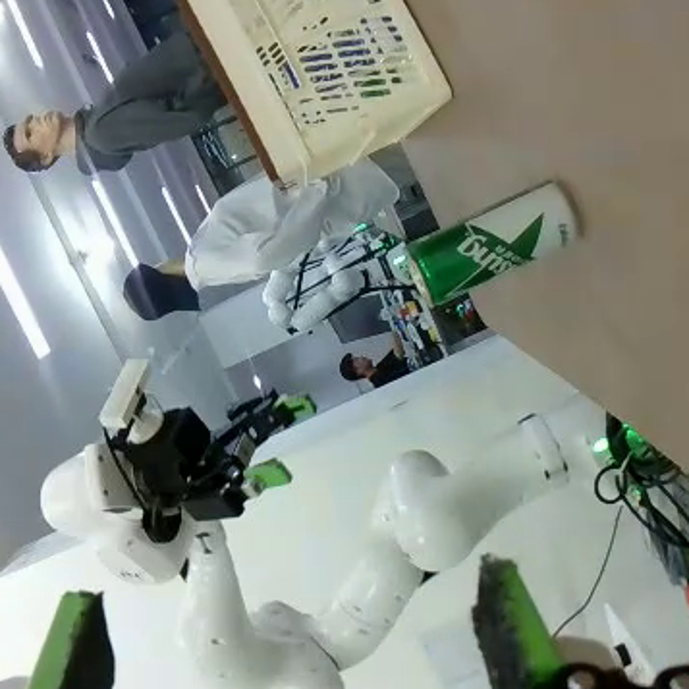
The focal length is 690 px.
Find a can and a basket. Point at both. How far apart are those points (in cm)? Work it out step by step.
Can: at (529, 226), depth ~ 49.3 cm
Basket: at (294, 10), depth ~ 61.0 cm
Offset in the image plane ~ 31.1 cm
Depth offset = 61.0 - 49.3 = 11.7 cm
Total distance = sqrt(offset in the image plane**2 + depth offset**2) = sqrt(31.1**2 + 11.7**2) = 33.2 cm
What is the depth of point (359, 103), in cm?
64.0
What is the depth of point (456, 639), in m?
2.182
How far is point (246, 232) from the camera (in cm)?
186.0
